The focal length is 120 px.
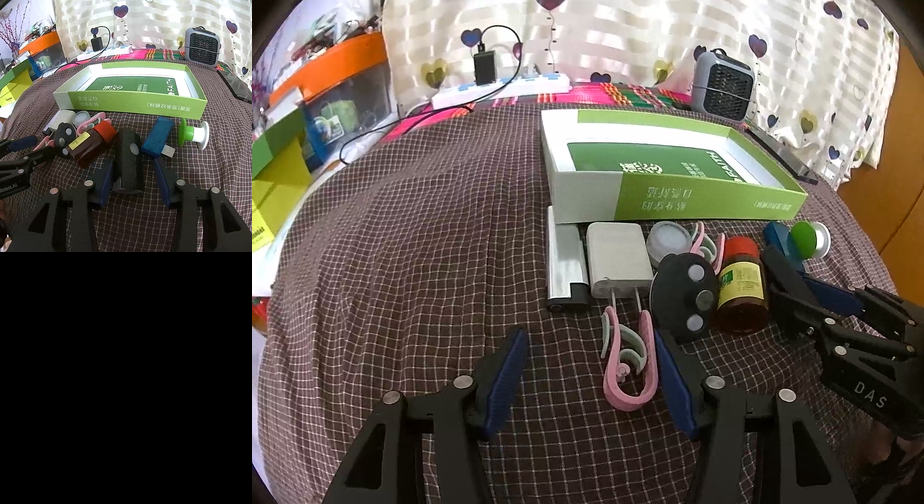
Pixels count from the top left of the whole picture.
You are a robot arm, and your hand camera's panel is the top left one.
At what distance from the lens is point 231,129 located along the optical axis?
129 mm

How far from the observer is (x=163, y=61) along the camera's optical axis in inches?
12.64

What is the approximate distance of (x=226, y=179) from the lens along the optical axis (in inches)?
3.37

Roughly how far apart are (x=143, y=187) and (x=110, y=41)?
616 mm

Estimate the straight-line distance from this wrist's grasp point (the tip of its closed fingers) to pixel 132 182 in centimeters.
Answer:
3.4

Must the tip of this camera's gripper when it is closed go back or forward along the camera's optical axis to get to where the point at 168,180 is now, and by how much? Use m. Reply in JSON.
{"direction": "back", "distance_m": 0.051}

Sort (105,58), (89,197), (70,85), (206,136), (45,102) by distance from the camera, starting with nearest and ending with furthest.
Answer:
(89,197), (206,136), (70,85), (45,102), (105,58)

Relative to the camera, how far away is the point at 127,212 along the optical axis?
0.291 ft

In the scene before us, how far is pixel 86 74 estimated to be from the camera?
0.266 metres

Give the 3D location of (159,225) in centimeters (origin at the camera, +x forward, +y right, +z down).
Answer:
(7.6, 2.9, 8.9)

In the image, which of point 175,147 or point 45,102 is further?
point 45,102

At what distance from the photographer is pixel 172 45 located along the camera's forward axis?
1.372 feet

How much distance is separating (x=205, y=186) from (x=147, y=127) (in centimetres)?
10.2

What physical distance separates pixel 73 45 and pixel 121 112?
1.993ft

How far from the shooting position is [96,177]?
82 mm

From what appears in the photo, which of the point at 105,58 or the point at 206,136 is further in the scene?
the point at 105,58

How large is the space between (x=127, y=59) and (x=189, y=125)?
306mm

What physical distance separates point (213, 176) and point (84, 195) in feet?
0.419

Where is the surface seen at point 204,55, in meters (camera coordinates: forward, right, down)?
(0.260, 0.238, -0.224)

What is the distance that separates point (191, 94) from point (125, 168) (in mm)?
176

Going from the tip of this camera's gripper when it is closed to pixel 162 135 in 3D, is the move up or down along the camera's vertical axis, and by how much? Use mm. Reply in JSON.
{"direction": "up", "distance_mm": 30}

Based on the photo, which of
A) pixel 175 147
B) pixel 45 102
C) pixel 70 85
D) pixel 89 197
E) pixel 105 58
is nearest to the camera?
pixel 89 197

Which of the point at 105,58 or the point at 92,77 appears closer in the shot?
the point at 92,77

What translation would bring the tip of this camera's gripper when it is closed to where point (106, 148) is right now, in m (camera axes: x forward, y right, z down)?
(0.006, -0.031, -0.015)

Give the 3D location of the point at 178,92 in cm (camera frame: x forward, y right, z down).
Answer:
(19.6, 9.5, -6.1)

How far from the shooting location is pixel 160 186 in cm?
8.2

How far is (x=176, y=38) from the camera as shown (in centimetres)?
38.3
